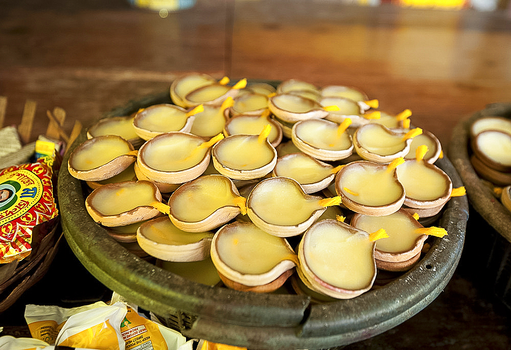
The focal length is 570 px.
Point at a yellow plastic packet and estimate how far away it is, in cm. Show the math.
Position in the image: (51, 320)
Edges: (28, 326), (105, 303)
Span in the image = sqrt((105 - 28)^2 + (326 - 303)^2) = 80 px
Actual span: about 6.6 cm
Distance from the camera = focal length * actual span / span in the image = 570 * 6.6 / 80 = 47.0 cm
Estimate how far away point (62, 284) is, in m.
0.545
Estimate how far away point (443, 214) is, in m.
0.480
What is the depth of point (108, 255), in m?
0.417
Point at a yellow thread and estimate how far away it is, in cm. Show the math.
Position in the image: (432, 231)
Edges: (415, 230), (446, 232)
Span in the image = sqrt((446 - 415)^2 + (232 - 230)^2) = 31 px
Actual span: about 2.4 cm
Distance from the camera = focal length * actual span / span in the image = 570 * 2.4 / 31 = 44.1 cm
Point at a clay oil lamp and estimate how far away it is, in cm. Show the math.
Position in the image: (285, 206)
Edges: (246, 204), (338, 203)
Span in the image = sqrt((338 - 246)^2 + (204 - 203)^2) = 92 px
Actual span: about 7.0 cm
Distance from the camera = focal length * actual span / span in the image = 570 * 7.0 / 92 = 43.4 cm
